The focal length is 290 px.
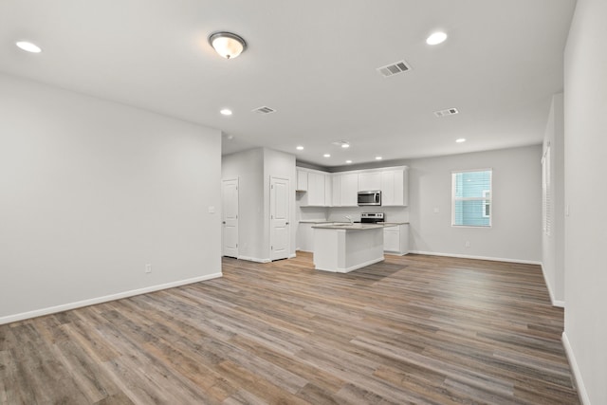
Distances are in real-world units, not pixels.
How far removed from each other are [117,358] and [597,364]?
129 inches

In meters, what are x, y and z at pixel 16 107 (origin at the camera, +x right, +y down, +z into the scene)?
(-3.24, -1.07, 3.25)

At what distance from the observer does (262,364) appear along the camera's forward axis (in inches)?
90.4

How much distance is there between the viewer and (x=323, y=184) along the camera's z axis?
30.5 ft

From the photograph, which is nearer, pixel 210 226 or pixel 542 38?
pixel 542 38

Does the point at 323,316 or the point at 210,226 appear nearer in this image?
the point at 323,316

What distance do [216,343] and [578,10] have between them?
3.85 m

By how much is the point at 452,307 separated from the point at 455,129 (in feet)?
10.6

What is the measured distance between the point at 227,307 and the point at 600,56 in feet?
12.8

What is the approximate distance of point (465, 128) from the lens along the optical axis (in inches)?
204

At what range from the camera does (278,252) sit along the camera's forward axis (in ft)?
23.3

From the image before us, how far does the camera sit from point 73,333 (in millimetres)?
2898

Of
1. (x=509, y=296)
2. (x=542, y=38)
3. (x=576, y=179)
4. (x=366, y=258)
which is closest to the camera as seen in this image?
(x=576, y=179)

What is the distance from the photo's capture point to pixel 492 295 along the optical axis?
417 cm

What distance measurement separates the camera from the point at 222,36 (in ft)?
8.03

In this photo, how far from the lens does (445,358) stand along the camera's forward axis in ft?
7.87

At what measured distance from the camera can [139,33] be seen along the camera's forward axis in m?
2.45

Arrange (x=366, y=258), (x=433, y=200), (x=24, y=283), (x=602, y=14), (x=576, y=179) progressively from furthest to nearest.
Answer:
(x=433, y=200) > (x=366, y=258) > (x=24, y=283) > (x=576, y=179) > (x=602, y=14)

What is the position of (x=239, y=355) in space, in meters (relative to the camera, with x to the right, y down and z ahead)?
(-0.54, 1.30, 2.45)

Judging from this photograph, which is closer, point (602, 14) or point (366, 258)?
point (602, 14)

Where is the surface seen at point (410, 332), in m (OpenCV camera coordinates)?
(1.07, 1.31, 2.90)

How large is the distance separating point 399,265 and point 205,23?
582cm

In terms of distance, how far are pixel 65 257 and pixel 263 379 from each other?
3093mm
